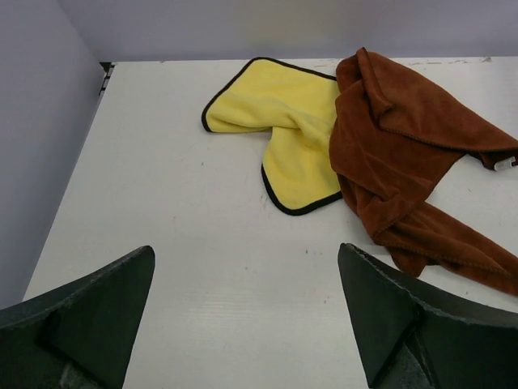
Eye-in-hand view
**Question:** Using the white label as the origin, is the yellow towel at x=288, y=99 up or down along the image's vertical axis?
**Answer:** up

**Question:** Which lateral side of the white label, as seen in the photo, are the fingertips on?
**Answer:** left

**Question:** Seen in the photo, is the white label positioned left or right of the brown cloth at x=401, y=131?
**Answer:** right

